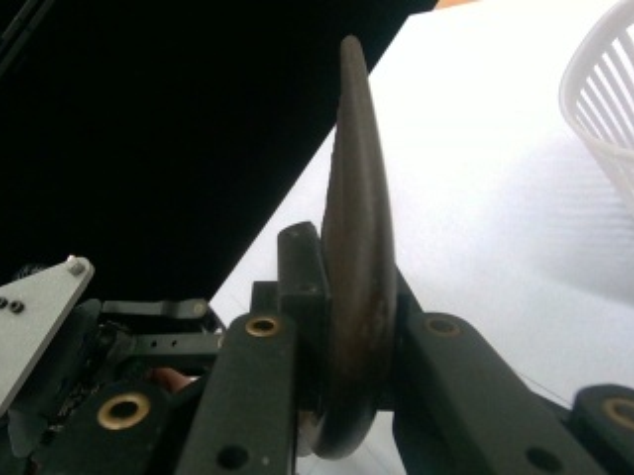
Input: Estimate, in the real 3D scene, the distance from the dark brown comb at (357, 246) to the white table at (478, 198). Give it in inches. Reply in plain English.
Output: It's about 10.7 in.
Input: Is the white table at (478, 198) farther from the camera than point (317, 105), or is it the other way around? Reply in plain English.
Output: Point (317, 105), I'd say.
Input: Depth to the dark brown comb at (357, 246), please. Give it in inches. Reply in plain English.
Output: Approximately 2.9 in.
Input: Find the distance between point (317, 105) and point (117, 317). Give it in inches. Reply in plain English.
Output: About 46.7 in, straight-line.
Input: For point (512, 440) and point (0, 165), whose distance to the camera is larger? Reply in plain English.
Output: The farther one is point (0, 165).
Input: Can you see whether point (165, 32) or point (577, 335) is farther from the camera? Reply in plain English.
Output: Point (165, 32) is more distant.
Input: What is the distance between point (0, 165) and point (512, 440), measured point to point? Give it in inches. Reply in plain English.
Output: Best guess: 43.2 in.
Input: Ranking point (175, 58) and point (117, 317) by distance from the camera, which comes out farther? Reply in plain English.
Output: Looks like point (175, 58).
